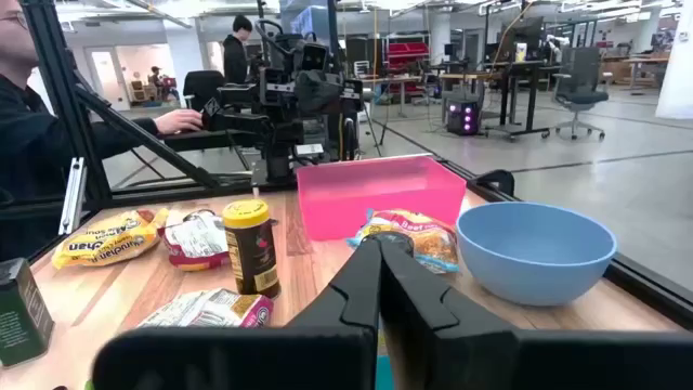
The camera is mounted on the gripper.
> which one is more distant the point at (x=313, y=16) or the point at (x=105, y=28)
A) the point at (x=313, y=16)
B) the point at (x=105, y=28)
B) the point at (x=105, y=28)
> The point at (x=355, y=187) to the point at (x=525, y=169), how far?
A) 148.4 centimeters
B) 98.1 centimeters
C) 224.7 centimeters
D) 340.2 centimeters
D) 340.2 centimeters
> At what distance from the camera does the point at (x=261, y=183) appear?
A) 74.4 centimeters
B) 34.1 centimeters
A) 74.4 centimeters
